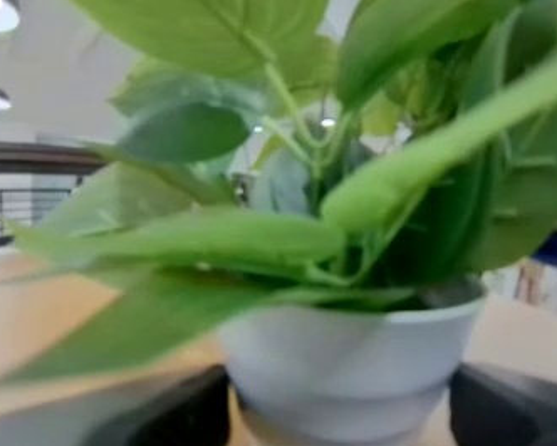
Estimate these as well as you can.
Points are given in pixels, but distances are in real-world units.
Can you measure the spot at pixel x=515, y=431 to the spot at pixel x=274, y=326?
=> 6.2 centimetres
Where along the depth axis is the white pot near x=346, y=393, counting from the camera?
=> 5.0 centimetres
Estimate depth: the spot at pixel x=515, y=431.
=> 2.9 centimetres
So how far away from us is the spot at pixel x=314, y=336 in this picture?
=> 5.0 centimetres
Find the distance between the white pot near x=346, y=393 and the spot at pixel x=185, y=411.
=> 3.9 centimetres
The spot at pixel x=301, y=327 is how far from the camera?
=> 5.1 centimetres
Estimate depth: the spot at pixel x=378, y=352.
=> 4.7 centimetres
